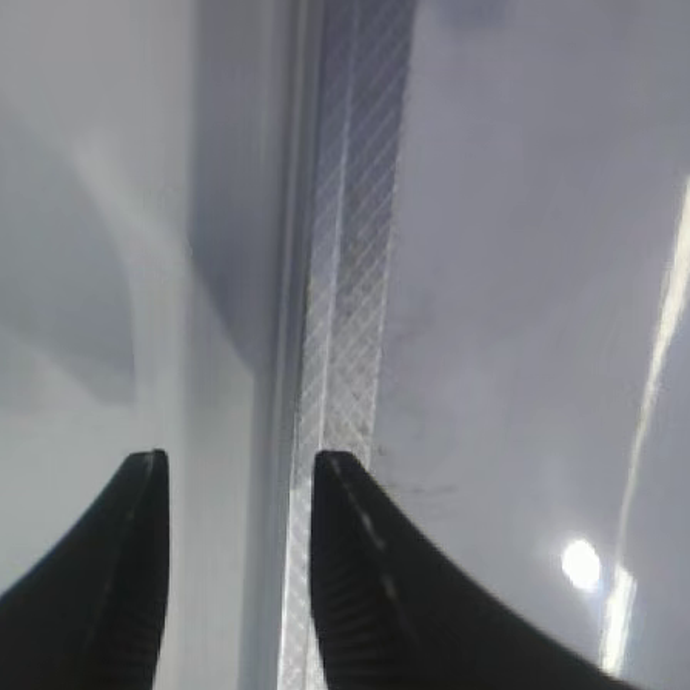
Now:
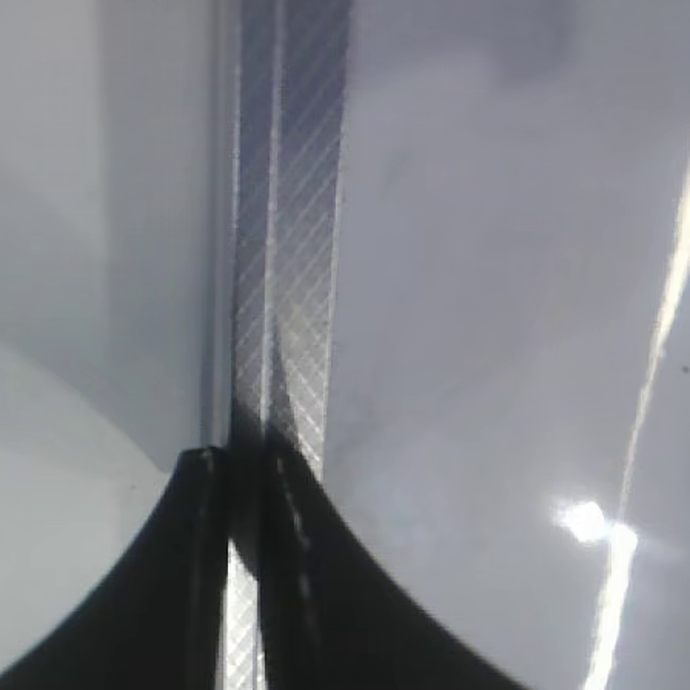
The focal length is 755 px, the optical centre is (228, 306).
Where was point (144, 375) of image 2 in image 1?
[217, 274]
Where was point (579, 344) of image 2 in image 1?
[608, 261]
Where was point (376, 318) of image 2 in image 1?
[428, 226]
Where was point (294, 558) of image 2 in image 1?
on the gripper
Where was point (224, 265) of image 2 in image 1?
[295, 169]
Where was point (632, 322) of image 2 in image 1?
[655, 243]
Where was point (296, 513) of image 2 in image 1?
on the gripper
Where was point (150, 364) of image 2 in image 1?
[223, 264]
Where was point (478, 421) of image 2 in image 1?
[516, 331]
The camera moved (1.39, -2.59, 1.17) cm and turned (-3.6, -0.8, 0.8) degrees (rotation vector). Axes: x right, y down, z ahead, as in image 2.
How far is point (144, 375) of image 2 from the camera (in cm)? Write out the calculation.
In image 1: (217, 274)
Lens distortion: small
With the camera's turn undone = (217, 274) rotated by (3.6, 0.8, -0.8) degrees = (227, 226)
Shift in y = 226 − 375 = -149 px
Pixels from centre = 226 − 306 = -80 px
Depth = (focal length × move down − pixels from centre × move ahead) / shift = (755 × (-2.59) − (-80) × 1.17) / (-149) = (-1955.45 − (-93.6)) / (-149) = -1861.85 / (-149) = 12.5 cm
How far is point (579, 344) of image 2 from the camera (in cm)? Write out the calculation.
In image 1: (608, 261)
Lens distortion: small
With the camera's turn undone = (608, 261) rotated by (3.6, 0.8, -0.8) degrees = (623, 207)
Shift in y = 207 − 344 = -137 px
Pixels from centre = 207 − 306 = -99 px
Depth = (focal length × move down − pixels from centre × move ahead) / shift = (755 × (-2.59) − (-99) × 1.17) / (-137) = (-1955.45 − (-115.83)) / (-137) = -1839.62 / (-137) = 13.4 cm
